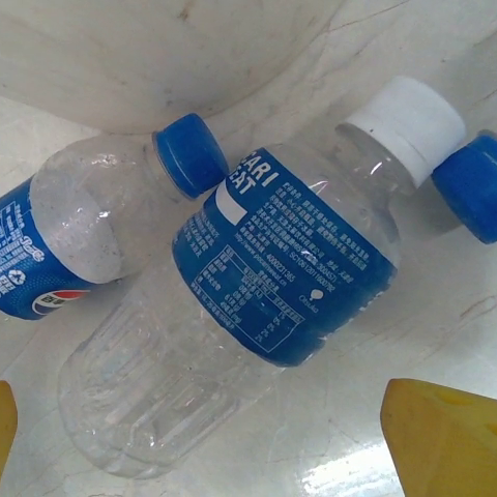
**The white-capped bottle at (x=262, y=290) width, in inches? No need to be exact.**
I'd put it at 2 in.

